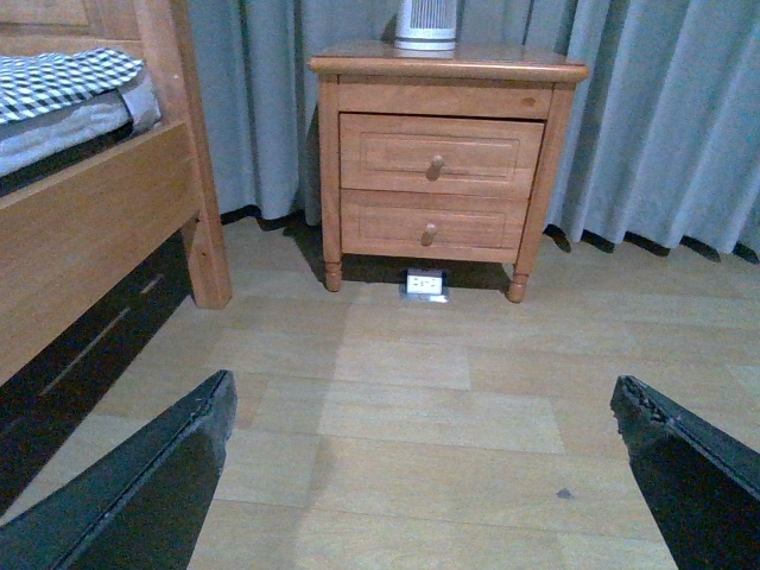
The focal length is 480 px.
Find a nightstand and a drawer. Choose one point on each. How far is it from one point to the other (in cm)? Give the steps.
Nightstand: pixel (442, 141), depth ≈ 88.1 cm
Drawer: pixel (397, 153), depth ≈ 89.8 cm
Offset across the image ≈ 8.5 cm
Depth offset = 89.8 - 88.1 = 1.7 cm
Distance = √(offset across the image² + depth offset²) = √(8.5² + 1.7²) = 8.7 cm
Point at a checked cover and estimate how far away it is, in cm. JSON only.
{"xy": [43, 83], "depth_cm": 57.4}
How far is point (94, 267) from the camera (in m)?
0.59
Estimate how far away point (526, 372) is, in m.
0.88
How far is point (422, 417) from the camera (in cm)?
77.4
